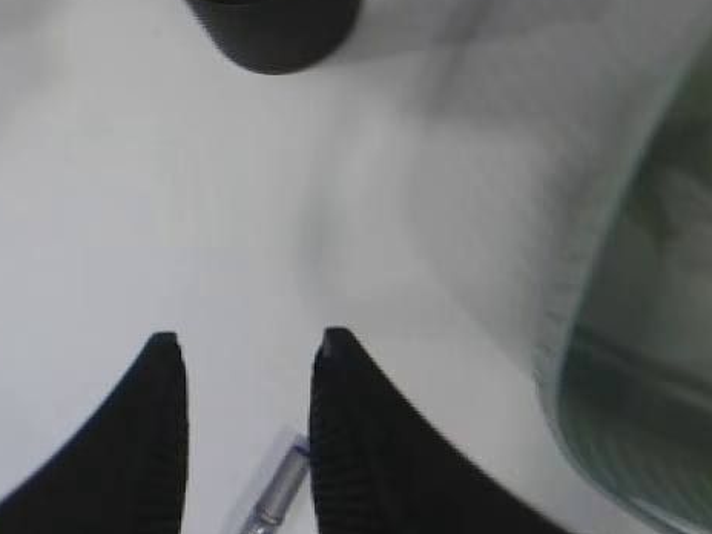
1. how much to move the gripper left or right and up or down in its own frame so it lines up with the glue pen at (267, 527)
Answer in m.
Right: 0.012 metres, then down: 0.198 metres.
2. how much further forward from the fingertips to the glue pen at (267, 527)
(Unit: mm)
142 millimetres.
